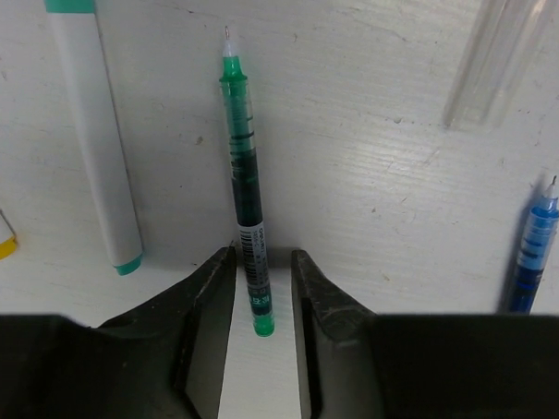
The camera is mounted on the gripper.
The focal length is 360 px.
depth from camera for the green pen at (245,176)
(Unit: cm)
I'd estimate 12.5 centimetres.
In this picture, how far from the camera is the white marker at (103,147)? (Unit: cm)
Estimated at 12.1 centimetres.
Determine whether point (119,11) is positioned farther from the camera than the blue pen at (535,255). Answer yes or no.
no
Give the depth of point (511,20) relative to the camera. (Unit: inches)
Point (511,20) sits about 4.2 inches away.
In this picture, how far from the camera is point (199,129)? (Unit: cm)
Point (199,129) sits about 12.4 centimetres away.
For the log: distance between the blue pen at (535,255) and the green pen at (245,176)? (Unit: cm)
I get 11.5 centimetres.
